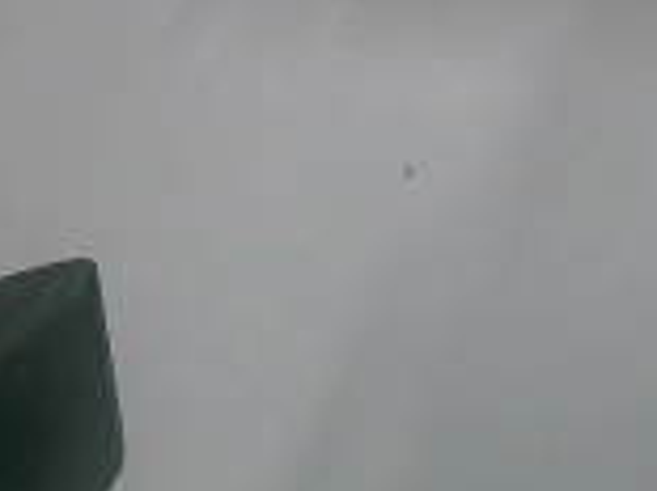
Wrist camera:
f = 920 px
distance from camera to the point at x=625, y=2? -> I'd say 24.4 cm.
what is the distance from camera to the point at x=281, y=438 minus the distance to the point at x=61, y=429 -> It's 13.0 cm farther away.
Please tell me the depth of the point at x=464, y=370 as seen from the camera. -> The point at x=464, y=370 sits about 20.6 cm away.
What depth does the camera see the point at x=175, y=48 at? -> It's about 32.3 cm away.
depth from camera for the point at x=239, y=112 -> About 29.0 cm from the camera.
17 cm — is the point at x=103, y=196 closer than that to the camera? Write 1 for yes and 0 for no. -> 0
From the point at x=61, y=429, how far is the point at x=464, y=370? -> I'd say 13.0 cm.
